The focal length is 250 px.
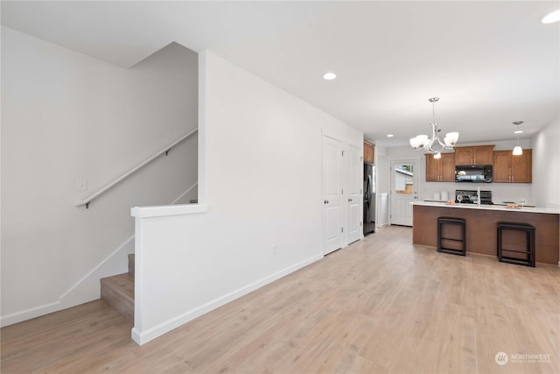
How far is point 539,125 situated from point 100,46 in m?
7.81

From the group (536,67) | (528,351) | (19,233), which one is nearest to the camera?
(528,351)

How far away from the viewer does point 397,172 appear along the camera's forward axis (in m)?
8.70

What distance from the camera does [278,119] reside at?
3527mm

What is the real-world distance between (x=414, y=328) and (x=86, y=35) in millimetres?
3956

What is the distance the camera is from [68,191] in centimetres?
262

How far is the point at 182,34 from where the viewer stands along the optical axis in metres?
2.28

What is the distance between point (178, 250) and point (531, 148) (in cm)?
873

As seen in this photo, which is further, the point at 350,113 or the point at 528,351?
the point at 350,113

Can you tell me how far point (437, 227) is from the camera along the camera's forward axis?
17.5 ft

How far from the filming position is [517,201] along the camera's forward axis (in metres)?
6.86

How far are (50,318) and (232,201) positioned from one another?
6.53 feet

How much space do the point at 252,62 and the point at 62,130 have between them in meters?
2.07

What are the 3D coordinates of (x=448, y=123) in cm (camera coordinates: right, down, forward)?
(349, -132, 528)

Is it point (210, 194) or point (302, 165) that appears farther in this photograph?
point (302, 165)

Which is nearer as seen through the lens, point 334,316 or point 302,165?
point 334,316

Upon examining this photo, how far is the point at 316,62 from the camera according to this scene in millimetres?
2797

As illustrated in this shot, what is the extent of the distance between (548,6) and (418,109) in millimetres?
2540

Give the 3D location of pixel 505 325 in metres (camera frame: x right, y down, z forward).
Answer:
(2.07, 1.27, 2.34)

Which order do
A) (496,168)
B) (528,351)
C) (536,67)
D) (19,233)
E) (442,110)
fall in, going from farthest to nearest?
(496,168)
(442,110)
(536,67)
(19,233)
(528,351)

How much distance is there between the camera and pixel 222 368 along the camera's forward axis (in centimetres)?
178

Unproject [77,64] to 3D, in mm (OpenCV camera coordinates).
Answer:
(-2111, -1277, 2652)

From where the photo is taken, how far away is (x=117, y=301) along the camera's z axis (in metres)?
2.55
